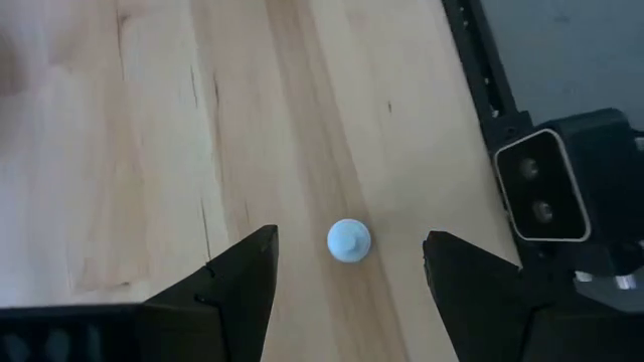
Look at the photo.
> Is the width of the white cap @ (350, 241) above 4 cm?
no
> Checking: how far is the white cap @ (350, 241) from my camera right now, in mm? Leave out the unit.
133
